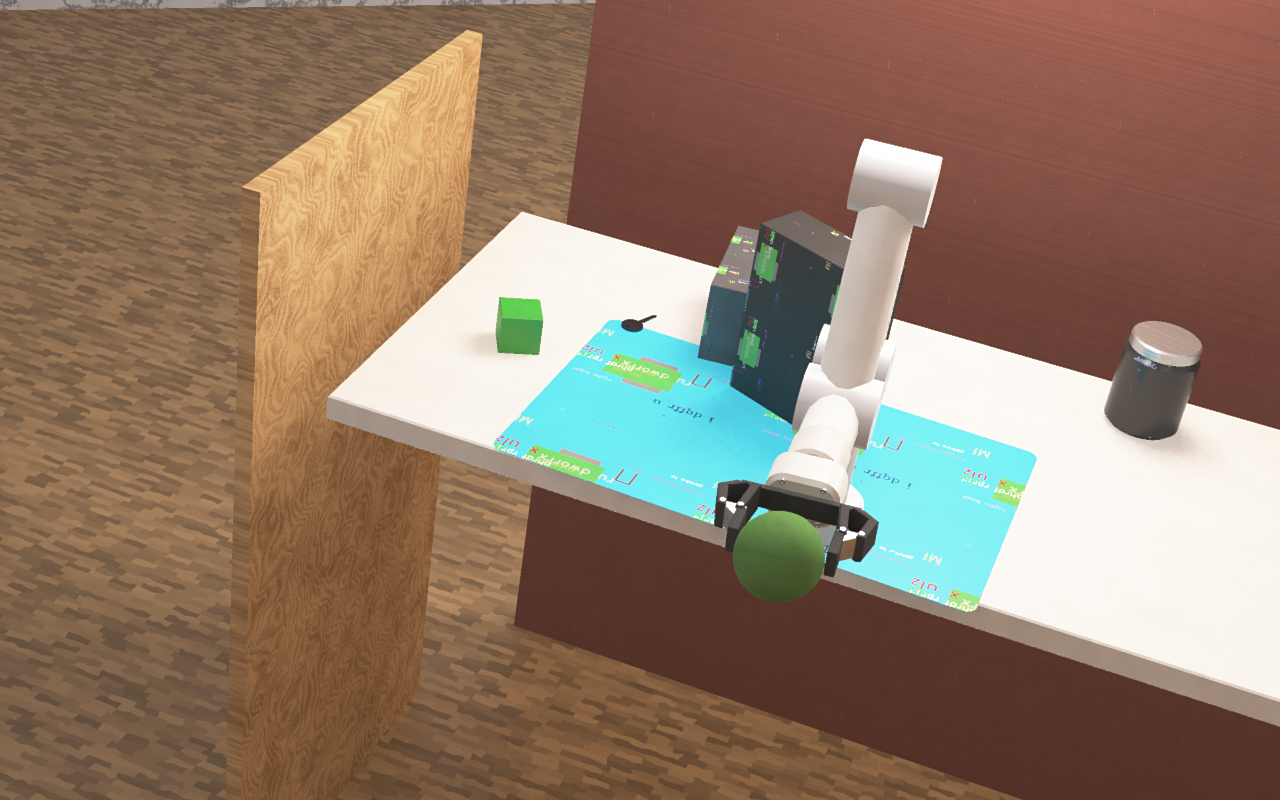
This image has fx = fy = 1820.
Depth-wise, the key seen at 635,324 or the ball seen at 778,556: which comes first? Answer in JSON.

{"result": "ball"}

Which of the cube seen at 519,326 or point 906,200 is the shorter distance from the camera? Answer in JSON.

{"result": "point 906,200"}

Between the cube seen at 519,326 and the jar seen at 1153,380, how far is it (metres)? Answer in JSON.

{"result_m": 0.68}

